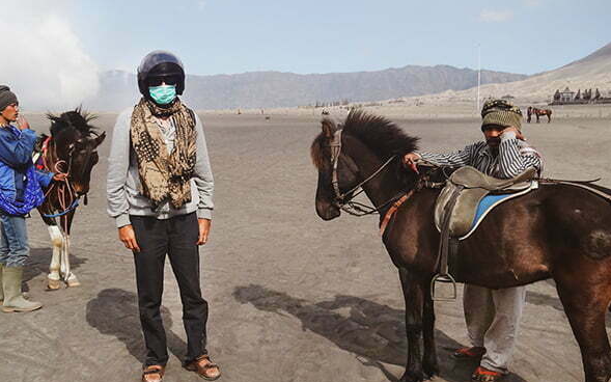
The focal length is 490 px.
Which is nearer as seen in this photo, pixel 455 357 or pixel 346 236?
pixel 455 357

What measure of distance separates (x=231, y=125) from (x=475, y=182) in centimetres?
3867

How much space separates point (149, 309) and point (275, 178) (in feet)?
38.5

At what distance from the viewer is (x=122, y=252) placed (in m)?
8.09

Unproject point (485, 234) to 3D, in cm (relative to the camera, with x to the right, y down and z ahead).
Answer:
(133, 32, 378)

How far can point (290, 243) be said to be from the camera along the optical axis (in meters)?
8.83

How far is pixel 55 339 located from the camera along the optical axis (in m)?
4.91

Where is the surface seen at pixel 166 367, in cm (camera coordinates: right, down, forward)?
(-127, 162, 440)

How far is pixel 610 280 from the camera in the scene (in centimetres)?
343

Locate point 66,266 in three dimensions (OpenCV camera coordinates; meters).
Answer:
(-3.29, 1.04, 6.52)

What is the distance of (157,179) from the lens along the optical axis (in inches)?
143

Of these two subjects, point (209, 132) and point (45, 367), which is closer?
point (45, 367)

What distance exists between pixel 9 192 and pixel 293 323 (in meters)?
3.41

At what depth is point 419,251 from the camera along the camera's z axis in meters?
4.06

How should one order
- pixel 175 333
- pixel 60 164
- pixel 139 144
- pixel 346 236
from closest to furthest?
pixel 139 144
pixel 175 333
pixel 60 164
pixel 346 236

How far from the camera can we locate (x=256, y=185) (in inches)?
573

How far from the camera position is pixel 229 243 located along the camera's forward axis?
8.76m

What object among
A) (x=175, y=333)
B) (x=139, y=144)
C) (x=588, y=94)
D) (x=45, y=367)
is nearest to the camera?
(x=139, y=144)

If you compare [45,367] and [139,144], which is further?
[45,367]

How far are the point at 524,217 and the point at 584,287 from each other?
0.58 meters

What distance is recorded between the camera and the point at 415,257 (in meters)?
4.07

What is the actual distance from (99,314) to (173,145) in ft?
9.64

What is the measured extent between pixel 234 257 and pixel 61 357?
11.9 feet
